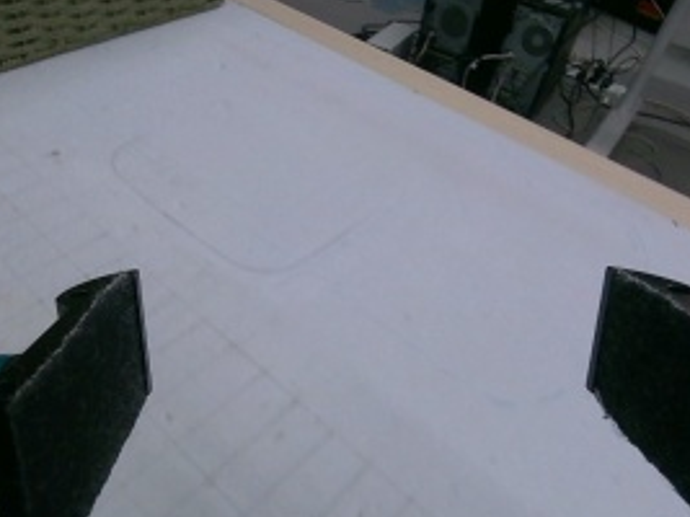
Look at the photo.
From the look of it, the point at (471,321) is 27.6 cm from the camera.
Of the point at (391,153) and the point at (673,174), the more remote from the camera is the point at (673,174).
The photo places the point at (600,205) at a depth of 36.4 cm.
